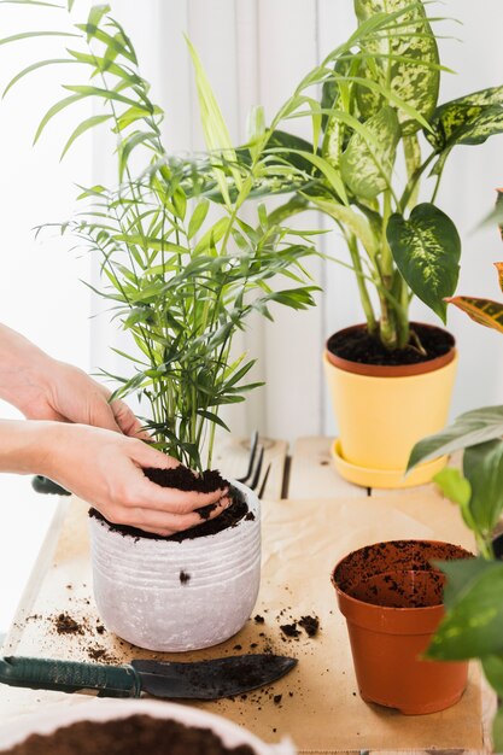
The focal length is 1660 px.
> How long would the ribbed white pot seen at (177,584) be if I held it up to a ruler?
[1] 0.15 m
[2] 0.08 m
1
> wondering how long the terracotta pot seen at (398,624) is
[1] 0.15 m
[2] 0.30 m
1
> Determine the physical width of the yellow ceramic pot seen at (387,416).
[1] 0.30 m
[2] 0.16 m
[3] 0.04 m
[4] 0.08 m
2
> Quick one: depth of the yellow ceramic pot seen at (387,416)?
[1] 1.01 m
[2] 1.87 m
2
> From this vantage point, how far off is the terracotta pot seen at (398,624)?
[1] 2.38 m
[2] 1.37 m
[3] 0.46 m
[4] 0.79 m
2
